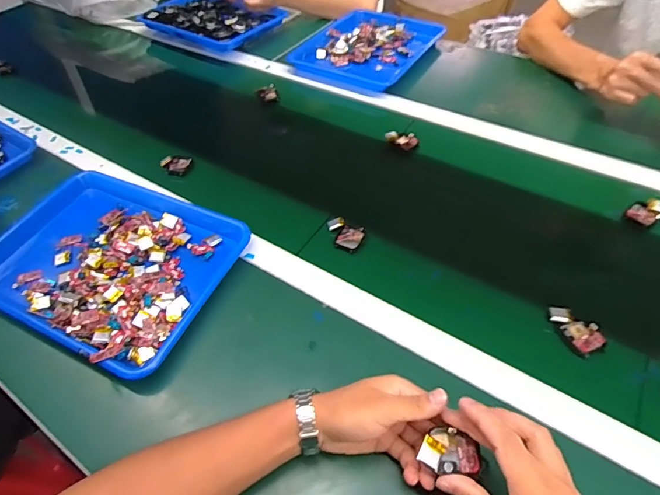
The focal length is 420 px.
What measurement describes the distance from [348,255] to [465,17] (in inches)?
82.62

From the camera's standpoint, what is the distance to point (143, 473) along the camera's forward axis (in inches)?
13.17

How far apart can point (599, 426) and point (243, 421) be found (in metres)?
0.36

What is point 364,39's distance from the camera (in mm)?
917

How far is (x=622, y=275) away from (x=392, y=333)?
85.0cm

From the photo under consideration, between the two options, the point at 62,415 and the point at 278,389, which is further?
the point at 62,415

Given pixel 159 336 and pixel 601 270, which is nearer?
pixel 159 336

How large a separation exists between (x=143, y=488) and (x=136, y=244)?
0.32 metres

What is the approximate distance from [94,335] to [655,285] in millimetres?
1160

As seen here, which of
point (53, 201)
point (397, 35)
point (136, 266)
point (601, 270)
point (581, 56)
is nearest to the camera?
point (136, 266)

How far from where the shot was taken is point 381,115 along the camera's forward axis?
777 millimetres

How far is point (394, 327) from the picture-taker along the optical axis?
50.9cm

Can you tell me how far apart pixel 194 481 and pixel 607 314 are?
3.569ft

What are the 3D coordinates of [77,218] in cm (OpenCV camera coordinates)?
(-40.3, -4.7, 62.4)

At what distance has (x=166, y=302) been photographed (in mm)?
500

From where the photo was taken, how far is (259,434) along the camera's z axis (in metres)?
0.36

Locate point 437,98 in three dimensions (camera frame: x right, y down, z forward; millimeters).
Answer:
(241, -341, 985)

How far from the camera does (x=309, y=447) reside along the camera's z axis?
0.38 meters

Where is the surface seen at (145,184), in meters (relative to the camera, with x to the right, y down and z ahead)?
(-0.351, -0.119, 0.755)

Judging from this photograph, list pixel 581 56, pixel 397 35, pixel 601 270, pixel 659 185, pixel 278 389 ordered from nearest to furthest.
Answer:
1. pixel 278 389
2. pixel 659 185
3. pixel 581 56
4. pixel 397 35
5. pixel 601 270

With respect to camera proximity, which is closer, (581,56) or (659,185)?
(659,185)

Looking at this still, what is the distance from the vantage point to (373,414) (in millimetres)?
359

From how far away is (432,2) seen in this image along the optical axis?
2213 mm
